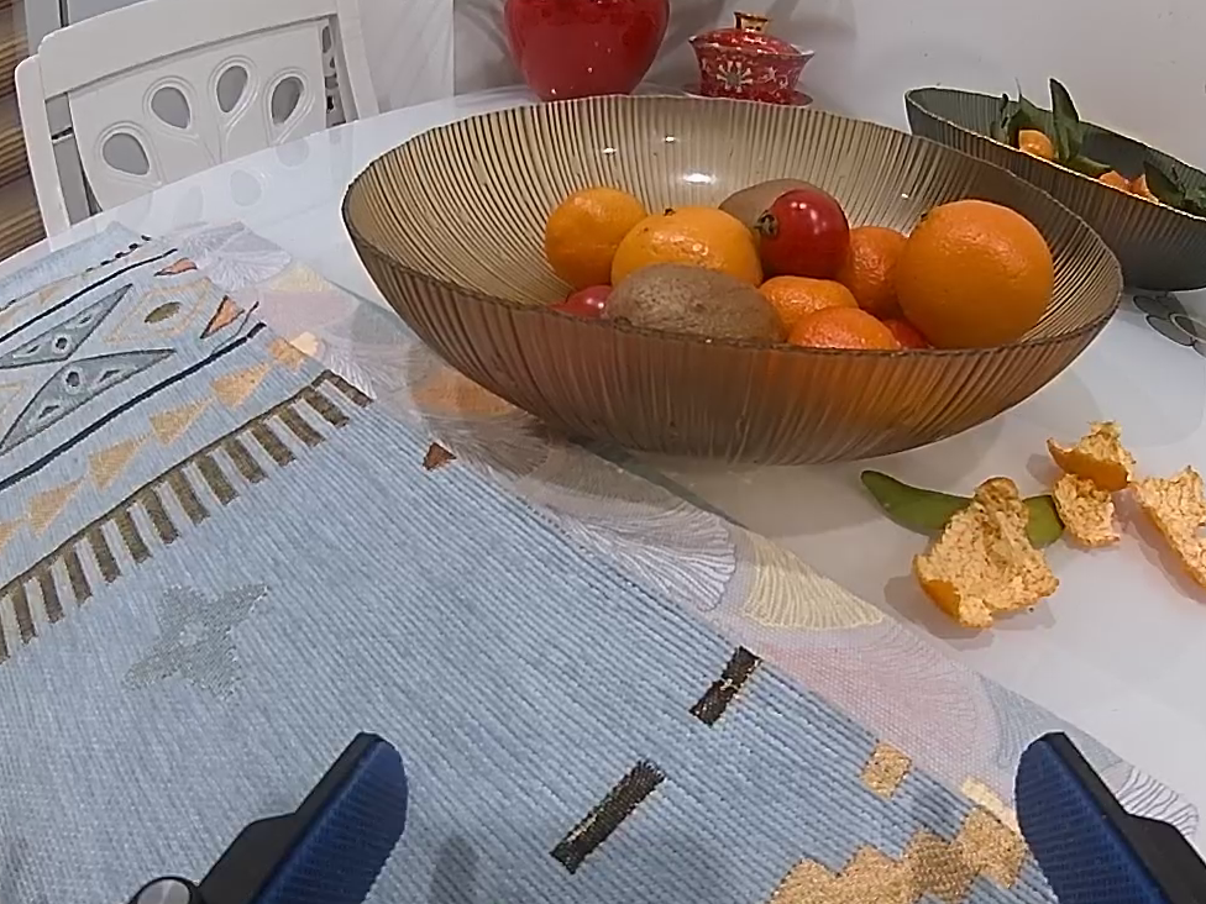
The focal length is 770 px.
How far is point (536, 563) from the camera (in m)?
0.18
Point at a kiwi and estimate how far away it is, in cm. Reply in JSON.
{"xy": [695, 301], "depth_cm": 21.7}
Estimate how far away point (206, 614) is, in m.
0.16
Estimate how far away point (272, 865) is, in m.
0.07
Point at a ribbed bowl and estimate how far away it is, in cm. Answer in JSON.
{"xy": [1169, 251], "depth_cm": 33.8}
